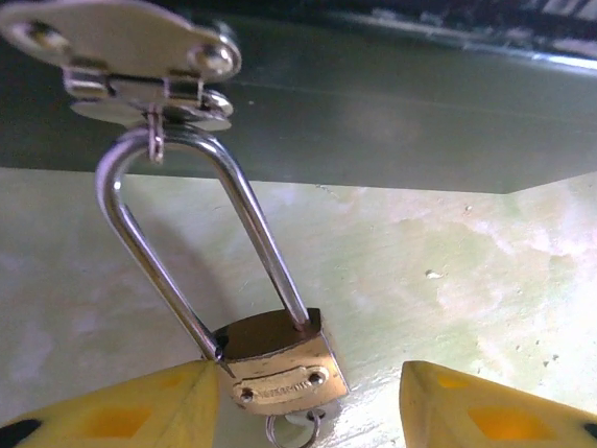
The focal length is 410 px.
[INFO] more remote of the spot at pixel [60, 346] and the spot at pixel [139, 245]: The spot at pixel [60, 346]
[INFO] estimated depth of the spot at pixel [396, 330]: 128 mm
[INFO] the spot at pixel [498, 126] depth from viewpoint: 80 mm
[INFO] camera range to the spot at pixel [198, 441]: 79 mm
